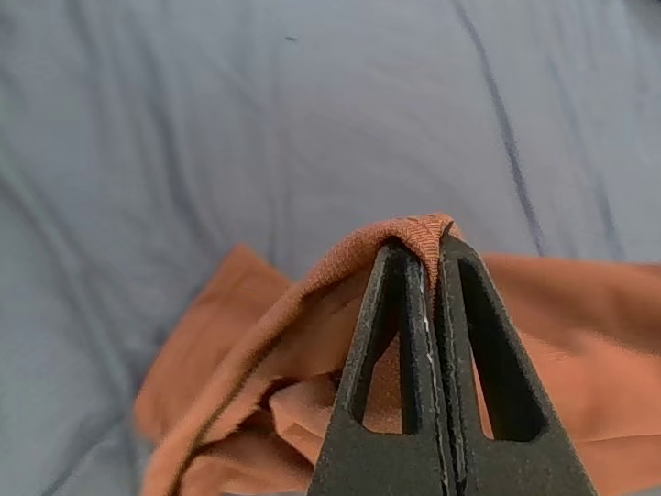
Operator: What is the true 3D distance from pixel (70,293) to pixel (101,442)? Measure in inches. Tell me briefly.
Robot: distance from pixel (70,293) to pixel (101,442) is roughly 5.0 in
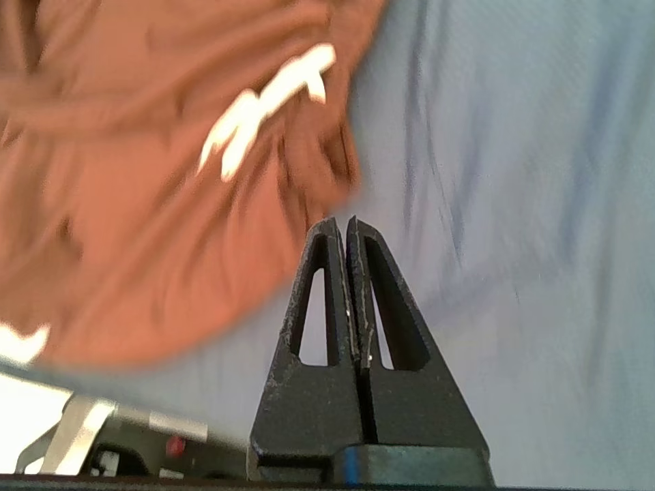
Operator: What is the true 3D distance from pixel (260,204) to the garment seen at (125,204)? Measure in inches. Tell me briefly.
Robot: distance from pixel (260,204) to the garment seen at (125,204) is roughly 4.8 in
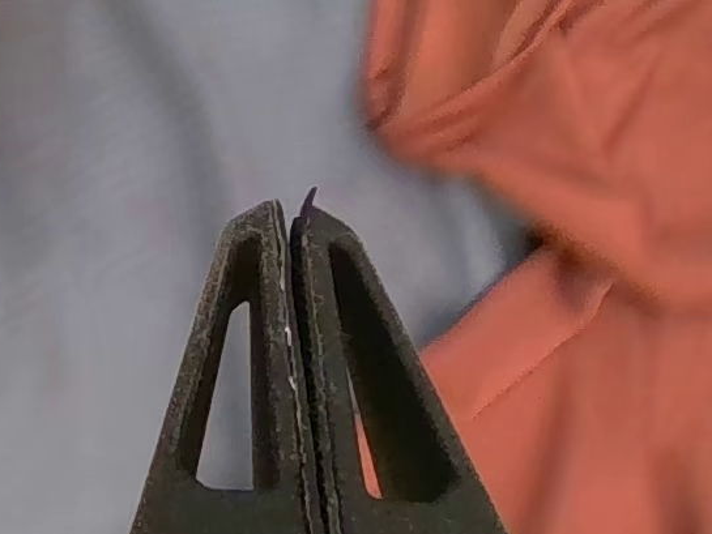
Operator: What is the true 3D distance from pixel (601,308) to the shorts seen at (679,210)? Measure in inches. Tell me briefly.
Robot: distance from pixel (601,308) to the shorts seen at (679,210) is roughly 2.8 in
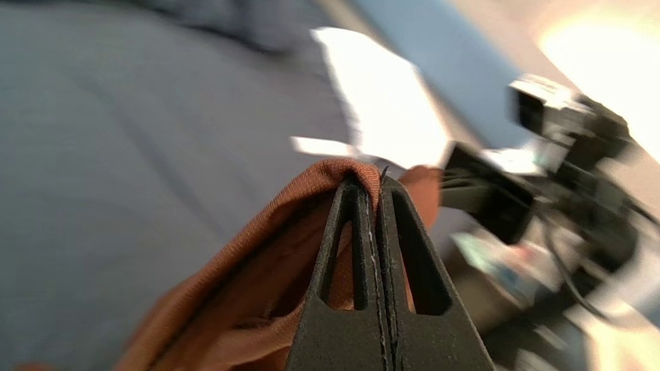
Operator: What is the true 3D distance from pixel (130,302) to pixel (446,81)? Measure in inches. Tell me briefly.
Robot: distance from pixel (130,302) to pixel (446,81) is roughly 64.3 in
